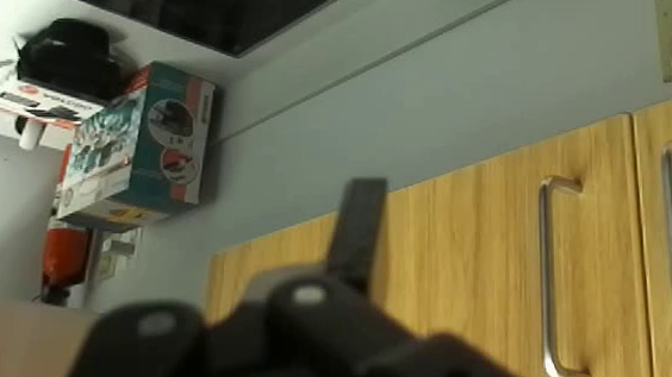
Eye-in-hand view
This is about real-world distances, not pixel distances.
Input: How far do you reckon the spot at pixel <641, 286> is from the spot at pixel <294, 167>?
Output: 3.3 feet
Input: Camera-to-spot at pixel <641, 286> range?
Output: 1.4 feet
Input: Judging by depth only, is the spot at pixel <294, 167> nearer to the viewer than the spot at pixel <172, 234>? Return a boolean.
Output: true
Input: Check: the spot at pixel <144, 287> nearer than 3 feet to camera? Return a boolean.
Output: false
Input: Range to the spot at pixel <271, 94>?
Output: 5.0 feet
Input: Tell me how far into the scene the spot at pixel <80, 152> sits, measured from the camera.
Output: 5.5 feet
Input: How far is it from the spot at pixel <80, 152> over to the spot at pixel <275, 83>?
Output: 1.3 feet
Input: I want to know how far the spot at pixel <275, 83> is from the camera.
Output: 5.0 feet
